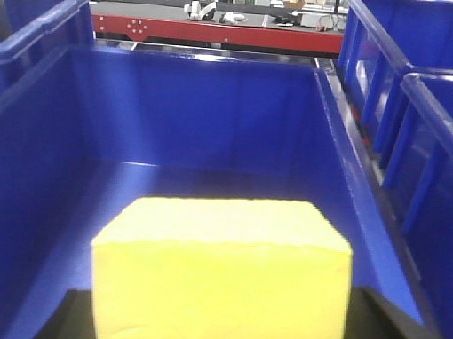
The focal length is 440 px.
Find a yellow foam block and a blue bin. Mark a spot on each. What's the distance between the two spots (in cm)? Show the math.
Yellow foam block: pixel (221, 295), depth ≈ 8.0 cm
Blue bin: pixel (105, 128), depth ≈ 64.0 cm
Difference across the image ≈ 20.4 cm
Depth difference = 64.0 - 8.0 = 56.0 cm
Distance = √(difference across the image² + depth difference²) = √(20.4² + 56.0²) = 59.6 cm
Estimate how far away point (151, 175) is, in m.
0.645
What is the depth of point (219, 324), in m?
0.081
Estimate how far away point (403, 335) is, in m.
0.084
